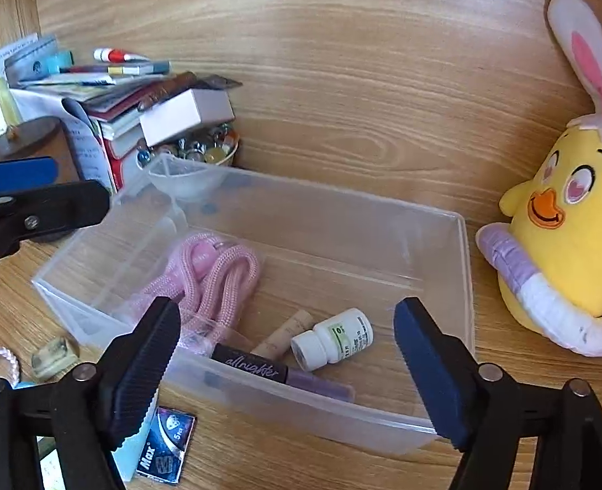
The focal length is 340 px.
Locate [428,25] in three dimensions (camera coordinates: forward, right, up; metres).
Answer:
(0.233, 0.112, 0.184)

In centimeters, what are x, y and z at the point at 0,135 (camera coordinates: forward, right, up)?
(24.2, -31.8, 10.8)

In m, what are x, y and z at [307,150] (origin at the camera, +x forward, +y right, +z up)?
(0.355, 0.008, 0.100)

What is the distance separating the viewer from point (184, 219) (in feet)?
1.03

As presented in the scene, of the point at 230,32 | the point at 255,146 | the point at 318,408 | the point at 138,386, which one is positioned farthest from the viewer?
the point at 255,146

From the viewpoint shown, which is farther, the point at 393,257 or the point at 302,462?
the point at 393,257

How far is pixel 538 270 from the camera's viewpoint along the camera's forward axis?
0.19 meters

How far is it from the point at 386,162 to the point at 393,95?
7.1 cm

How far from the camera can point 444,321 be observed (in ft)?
0.69

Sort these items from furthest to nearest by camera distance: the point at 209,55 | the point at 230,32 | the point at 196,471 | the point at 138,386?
the point at 209,55 → the point at 230,32 → the point at 196,471 → the point at 138,386

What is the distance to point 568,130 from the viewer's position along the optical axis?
195 mm

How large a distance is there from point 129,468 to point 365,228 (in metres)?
0.24

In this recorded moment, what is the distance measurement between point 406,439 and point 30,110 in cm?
44.4

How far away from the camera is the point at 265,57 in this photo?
300 millimetres

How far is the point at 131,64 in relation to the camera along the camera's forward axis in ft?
1.01

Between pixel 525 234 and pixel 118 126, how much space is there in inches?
14.60

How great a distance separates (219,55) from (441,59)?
8.75 inches

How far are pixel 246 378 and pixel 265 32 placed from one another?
11.71 inches

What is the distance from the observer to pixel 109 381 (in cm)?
6.6

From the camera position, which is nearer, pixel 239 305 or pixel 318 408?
pixel 318 408

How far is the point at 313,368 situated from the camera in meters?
0.21

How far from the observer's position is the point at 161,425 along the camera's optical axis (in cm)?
18.1

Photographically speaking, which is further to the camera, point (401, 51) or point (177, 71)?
point (177, 71)
